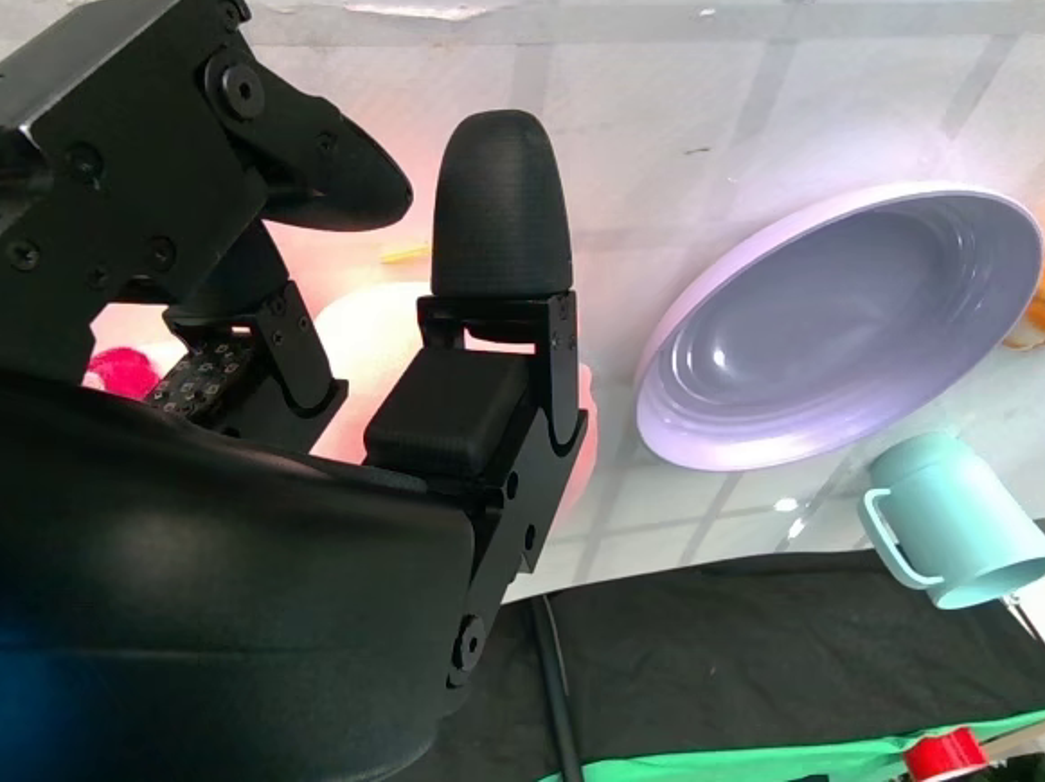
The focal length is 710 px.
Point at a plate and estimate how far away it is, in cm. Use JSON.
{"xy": [846, 333], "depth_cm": 37.6}
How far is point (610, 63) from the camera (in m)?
0.234
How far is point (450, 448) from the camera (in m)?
0.106
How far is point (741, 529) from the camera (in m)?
0.563
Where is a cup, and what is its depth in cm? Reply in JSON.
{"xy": [963, 533], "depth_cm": 43.0}
